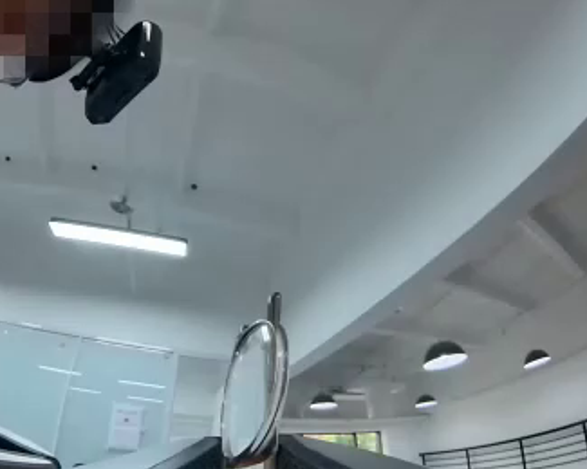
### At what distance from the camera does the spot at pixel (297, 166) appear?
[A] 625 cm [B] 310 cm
B

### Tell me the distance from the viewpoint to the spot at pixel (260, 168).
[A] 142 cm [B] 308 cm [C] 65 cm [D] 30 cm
B

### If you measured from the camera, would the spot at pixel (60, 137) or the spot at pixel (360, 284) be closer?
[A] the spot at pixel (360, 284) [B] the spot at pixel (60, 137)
A

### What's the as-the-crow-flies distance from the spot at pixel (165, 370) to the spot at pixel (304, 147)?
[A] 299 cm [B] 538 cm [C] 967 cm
A

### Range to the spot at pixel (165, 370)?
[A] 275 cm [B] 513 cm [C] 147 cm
A

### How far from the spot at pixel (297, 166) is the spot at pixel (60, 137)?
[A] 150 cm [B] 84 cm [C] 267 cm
C

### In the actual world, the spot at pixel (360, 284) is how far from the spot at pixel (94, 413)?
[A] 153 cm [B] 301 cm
B

